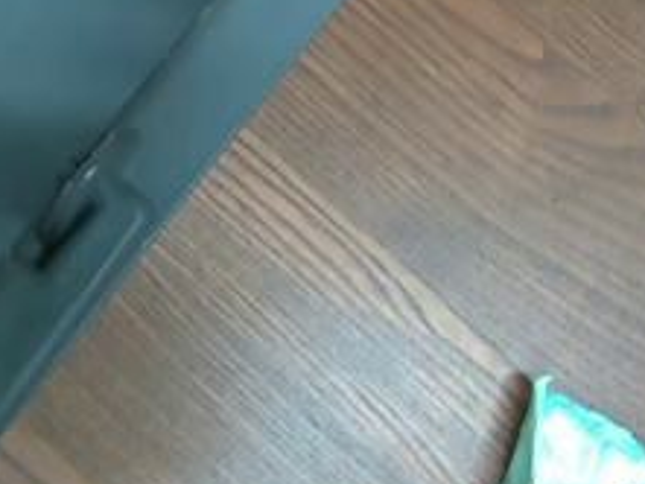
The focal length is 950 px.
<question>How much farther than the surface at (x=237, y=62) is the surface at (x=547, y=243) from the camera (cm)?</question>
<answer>Around 28.0 centimeters</answer>
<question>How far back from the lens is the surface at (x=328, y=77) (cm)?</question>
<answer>Around 43.4 centimeters</answer>
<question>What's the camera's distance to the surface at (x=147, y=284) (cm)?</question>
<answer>Around 41.1 centimeters</answer>
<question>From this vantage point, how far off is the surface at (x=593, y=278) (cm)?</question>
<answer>Around 44.7 centimeters</answer>
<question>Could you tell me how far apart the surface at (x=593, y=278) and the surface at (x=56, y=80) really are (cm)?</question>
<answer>Around 25.3 centimeters</answer>
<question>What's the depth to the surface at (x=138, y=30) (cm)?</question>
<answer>Around 39.5 centimeters</answer>
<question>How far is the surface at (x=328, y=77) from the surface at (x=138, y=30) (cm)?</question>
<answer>Around 9.0 centimeters</answer>
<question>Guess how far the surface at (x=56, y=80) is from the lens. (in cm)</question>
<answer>Around 38.7 centimeters</answer>
